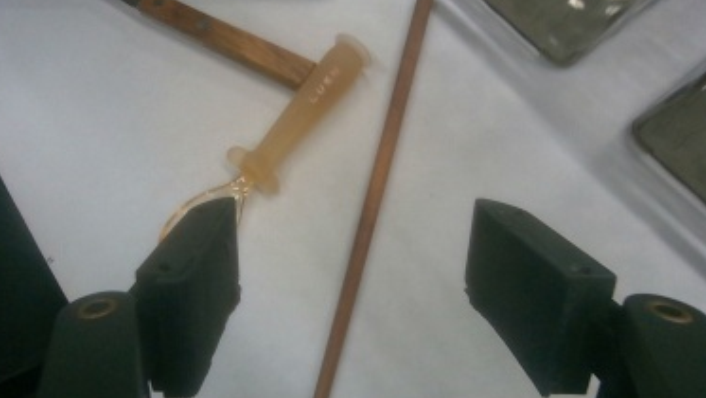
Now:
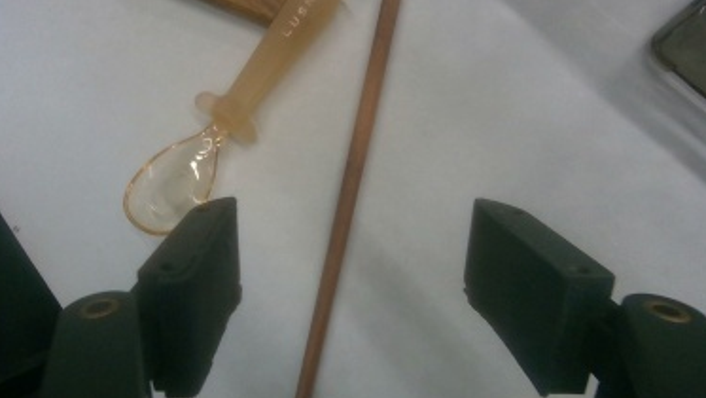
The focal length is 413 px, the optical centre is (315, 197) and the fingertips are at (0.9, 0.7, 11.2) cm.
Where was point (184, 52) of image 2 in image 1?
[218, 107]
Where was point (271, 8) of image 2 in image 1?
[299, 74]
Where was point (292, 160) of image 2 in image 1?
[310, 212]
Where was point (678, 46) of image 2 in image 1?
[653, 132]
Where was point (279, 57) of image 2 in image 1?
[304, 119]
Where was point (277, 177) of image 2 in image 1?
[296, 226]
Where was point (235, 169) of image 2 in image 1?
[258, 217]
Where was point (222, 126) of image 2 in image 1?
[249, 177]
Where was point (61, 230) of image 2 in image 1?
[94, 264]
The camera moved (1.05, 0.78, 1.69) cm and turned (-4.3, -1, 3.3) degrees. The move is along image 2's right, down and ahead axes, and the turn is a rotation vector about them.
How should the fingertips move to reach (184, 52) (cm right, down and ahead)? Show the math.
Same point in image 1: (218, 107)
Lens distortion: small
Without the rotation = (218, 107) rotated by (4.3, 1, -3.3) degrees = (218, 80)
Shift in x = 218 - 184 = 34 px
Pixels from centre = 218 - 315 = -97 px
Depth = (focal length * move right - pixels from centre * move ahead) / shift = (413 * 1.05 - (-97) * 1.69) / 34 = (433.65 - (-163.93)) / 34 = 597.58 / 34 = 17.6 cm
Right of the camera = (x - centre x) * depth / focal length = (184 - 315) * 17.6 / 413 = -5.6 cm
Down from the camera = (y - centre y) * depth / focal length = (52 - 197) * 17.6 / 413 = -6.2 cm
From the fingertips = (right, down, depth) - fingertips = (-5.6, -6.2, 17.6) - (0.9, 0.7, 11.2) = (-6.5, -6.9, 6.4) cm
Between the fingers? no
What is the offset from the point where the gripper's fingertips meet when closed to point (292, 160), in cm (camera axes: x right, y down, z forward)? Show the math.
Same point in image 1: (310, 212)
Lens distortion: small
Without the rotation = (310, 212) rotated by (4.3, 1, -3.3) degrees = (317, 181)
Shift in x = 317 - 292 = 25 px
Pixels from centre = 317 - 315 = 2 px
Depth = (focal length * move right - pixels from centre * move ahead) / shift = (413 * 1.05 - 2 * 1.69) / 25 = (433.65 - 3.38) / 25 = 430.27 / 25 = 17.2 cm
Right of the camera = (x - centre x) * depth / focal length = (292 - 315) * 17.2 / 413 = -1.0 cm
Down from the camera = (y - centre y) * depth / focal length = (160 - 197) * 17.2 / 413 = -1.5 cm
From the fingertips = (right, down, depth) - fingertips = (-1.0, -1.5, 17.2) - (0.9, 0.7, 11.2) = (-1.9, -2.2, 6.0) cm
Between the fingers? no
